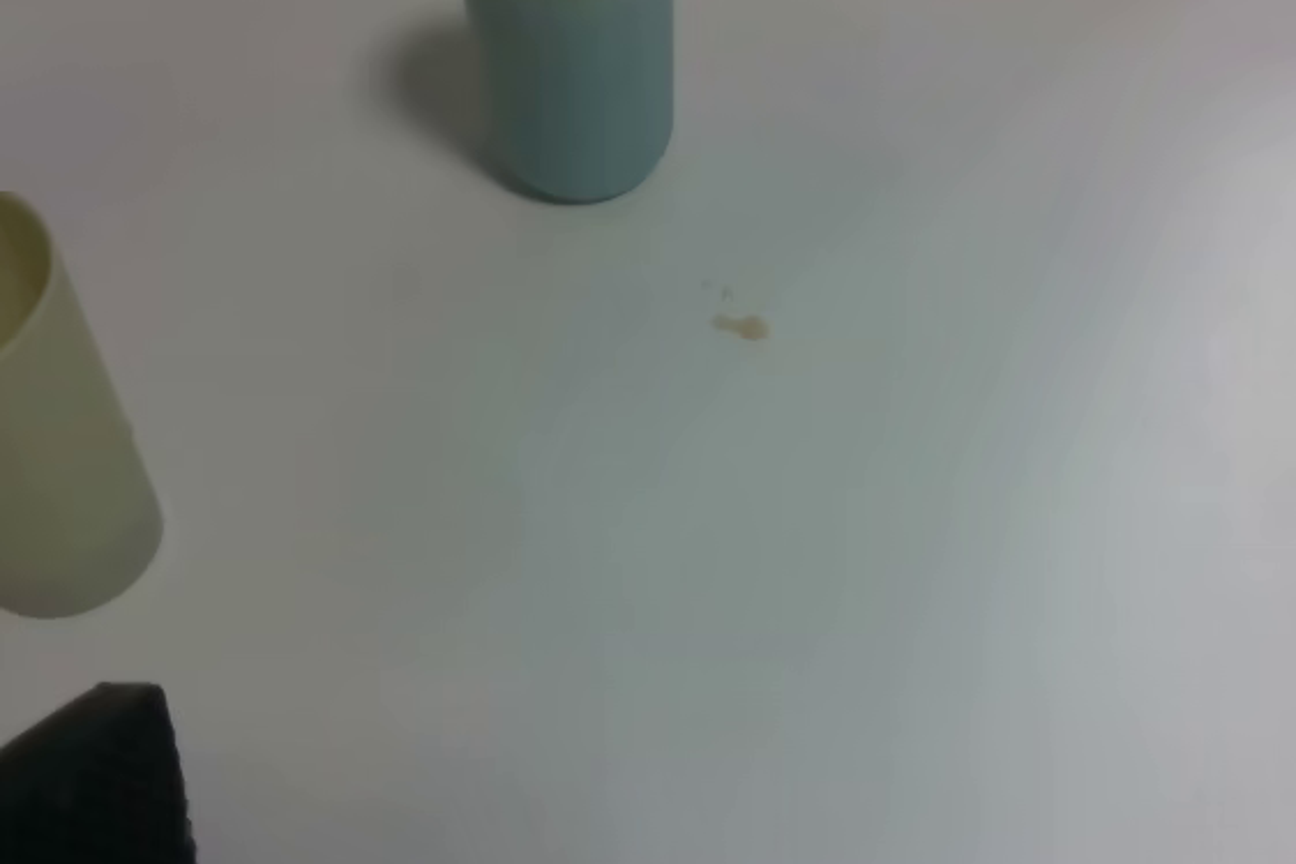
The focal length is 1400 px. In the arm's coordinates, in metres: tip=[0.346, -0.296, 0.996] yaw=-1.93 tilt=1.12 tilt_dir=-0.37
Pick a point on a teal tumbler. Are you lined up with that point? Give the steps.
Teal tumbler: at (559, 47)
Where the gripper would land if lowered vertically: below the picture
Gap right in the picture: about -0.046 m
Gap up in the picture: about 0.324 m
Picture right, in the arm's axes = (cos(yaw), sin(yaw)) = (cos(-1.93), sin(-1.93)) = (-0.352, -0.936)
Picture up, in the arm's axes = (-sin(yaw), cos(yaw)) = (0.936, -0.352)
Move = gap right * picture right + gap up * picture up = -0.046 * (-0.352, -0.936) + 0.324 * (0.936, -0.352) = (0.319, -0.071) m
Target = tip + move = (0.346, -0.296) + (0.319, -0.071) = (0.665, -0.367) m
Distance to move = sqrt(0.319^2 + (-0.071)^2) = 0.327 m
Lined up (within 0.02 m)? 0.327 >= 0.02, so no
